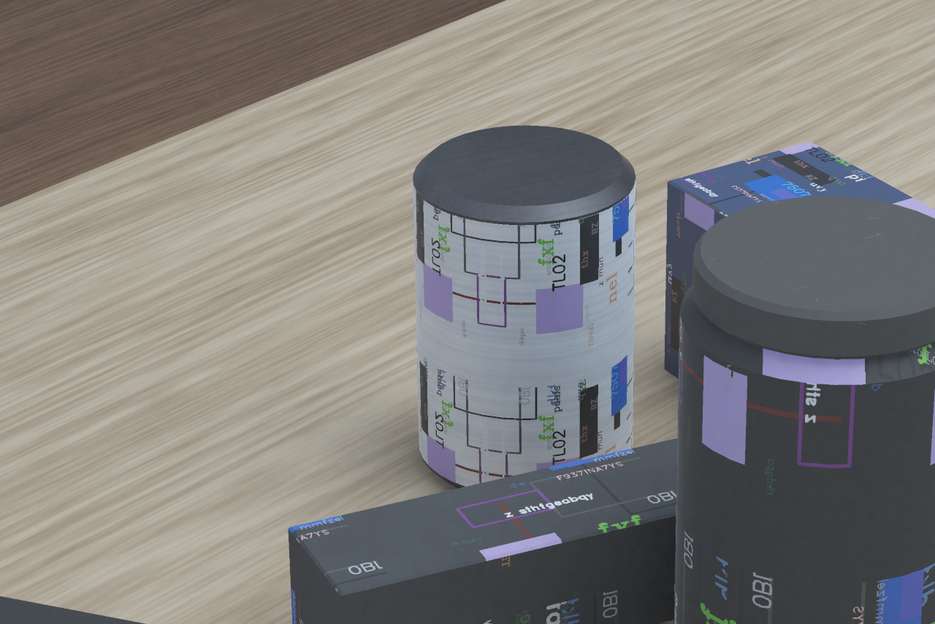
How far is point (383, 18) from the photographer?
3.13 m

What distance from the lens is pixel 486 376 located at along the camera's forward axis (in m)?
1.05

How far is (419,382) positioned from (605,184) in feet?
0.33

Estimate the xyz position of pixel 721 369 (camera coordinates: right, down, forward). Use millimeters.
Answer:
(72, 16, 895)

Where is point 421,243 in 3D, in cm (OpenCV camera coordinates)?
(-1.5, -2.3, 104.7)

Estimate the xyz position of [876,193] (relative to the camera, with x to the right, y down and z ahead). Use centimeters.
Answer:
(14.3, -4.1, 110.6)

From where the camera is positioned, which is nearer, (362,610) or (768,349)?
(768,349)

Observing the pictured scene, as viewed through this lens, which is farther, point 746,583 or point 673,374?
point 673,374

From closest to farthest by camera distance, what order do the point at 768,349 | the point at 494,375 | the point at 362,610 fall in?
the point at 768,349 < the point at 362,610 < the point at 494,375

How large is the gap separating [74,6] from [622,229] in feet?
7.21

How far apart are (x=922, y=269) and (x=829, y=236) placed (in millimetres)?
33

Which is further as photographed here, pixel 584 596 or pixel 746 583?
pixel 584 596

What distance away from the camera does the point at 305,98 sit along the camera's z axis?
138.8 cm

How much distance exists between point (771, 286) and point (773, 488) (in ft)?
0.19

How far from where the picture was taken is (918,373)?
0.88m

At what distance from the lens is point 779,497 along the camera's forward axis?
2.949 feet

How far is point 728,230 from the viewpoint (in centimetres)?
92.3

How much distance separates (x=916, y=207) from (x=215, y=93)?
1.92 metres

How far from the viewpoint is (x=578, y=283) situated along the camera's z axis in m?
1.03

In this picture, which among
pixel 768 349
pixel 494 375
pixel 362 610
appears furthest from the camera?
pixel 494 375

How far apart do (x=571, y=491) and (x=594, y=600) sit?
0.118 ft

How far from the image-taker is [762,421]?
2.924 ft

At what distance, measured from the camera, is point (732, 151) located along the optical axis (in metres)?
1.33
